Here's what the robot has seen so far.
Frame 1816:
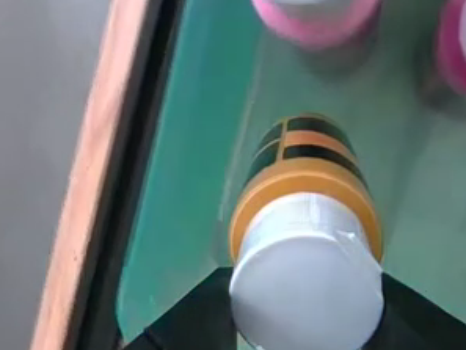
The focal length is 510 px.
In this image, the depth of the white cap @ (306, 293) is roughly 3 inches.
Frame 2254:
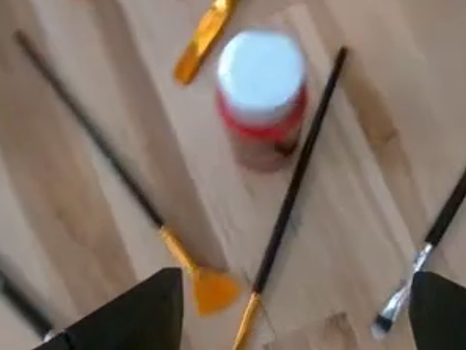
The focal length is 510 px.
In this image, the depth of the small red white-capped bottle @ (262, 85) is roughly 6 inches.
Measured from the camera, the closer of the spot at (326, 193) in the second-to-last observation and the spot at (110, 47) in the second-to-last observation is the spot at (326, 193) in the second-to-last observation.
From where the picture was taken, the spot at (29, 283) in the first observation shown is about 48 inches away.
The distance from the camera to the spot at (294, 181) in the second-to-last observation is 4 inches.
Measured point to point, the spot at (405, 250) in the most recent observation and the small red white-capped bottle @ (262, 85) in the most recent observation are 5 inches apart.
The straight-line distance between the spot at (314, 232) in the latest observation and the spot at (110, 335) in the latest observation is 7 inches.
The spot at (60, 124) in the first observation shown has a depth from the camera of 47 inches.
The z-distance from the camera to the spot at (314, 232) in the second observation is 10 inches.
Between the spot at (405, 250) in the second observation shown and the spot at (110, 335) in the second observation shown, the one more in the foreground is the spot at (110, 335) in the second observation shown.
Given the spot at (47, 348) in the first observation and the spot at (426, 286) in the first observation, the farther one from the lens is the spot at (47, 348) in the first observation.
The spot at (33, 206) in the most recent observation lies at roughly 10 inches from the camera.
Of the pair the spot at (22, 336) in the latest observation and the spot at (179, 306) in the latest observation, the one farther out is the spot at (22, 336) in the latest observation.
